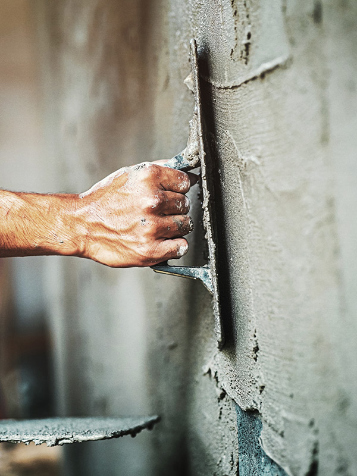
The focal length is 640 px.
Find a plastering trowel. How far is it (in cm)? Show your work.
Position in the image: (209, 218)
Opposite edges: (192, 39), (218, 346)
Apparent size = sqrt((218 - 192)**2 + (346 - 39)**2) = 308 px
Physical size ~ 27.0 cm
Depth = focal length * physical size / apparent size = 640 * 27.0 / 308 = 56.1 cm
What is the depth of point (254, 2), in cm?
48.2
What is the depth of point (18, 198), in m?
0.639
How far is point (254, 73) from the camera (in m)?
0.487
